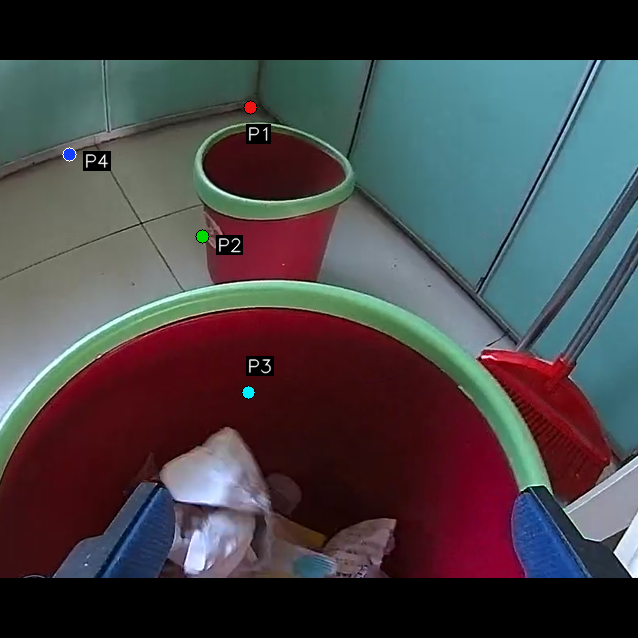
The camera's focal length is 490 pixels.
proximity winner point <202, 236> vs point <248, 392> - point <248, 392>
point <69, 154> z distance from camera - 1074 millimetres
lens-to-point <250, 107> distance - 1310 millimetres
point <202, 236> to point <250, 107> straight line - 571 millimetres
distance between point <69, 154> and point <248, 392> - 1086 millimetres
